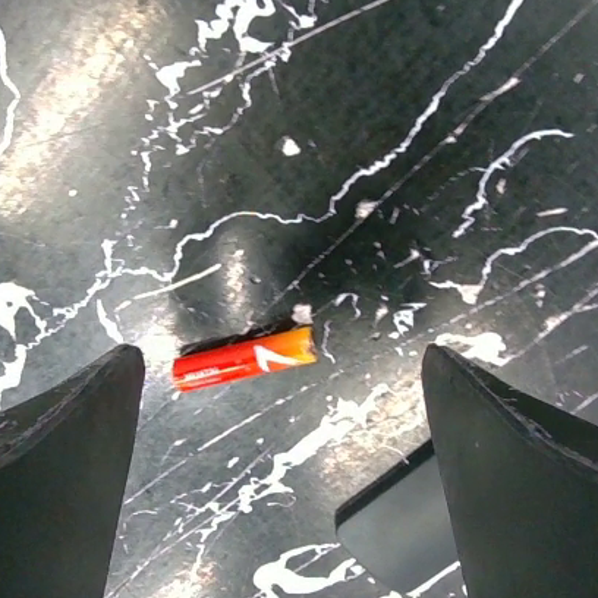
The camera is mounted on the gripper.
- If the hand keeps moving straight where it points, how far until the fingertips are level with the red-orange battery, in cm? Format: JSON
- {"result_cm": 1.1}
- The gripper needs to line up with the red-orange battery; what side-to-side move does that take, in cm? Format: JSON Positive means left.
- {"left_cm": 0.3}
